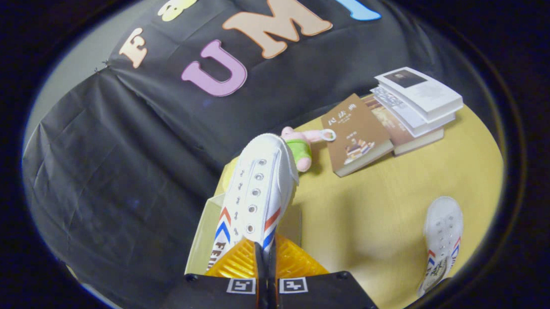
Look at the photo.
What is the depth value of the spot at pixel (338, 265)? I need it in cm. 24.9 centimeters
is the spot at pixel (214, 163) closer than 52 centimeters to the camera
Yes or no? no
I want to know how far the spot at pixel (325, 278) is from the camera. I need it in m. 0.059 meters
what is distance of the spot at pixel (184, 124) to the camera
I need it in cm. 91.0 centimeters
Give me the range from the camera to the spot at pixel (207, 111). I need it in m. 0.864 meters
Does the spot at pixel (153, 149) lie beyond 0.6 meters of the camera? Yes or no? yes
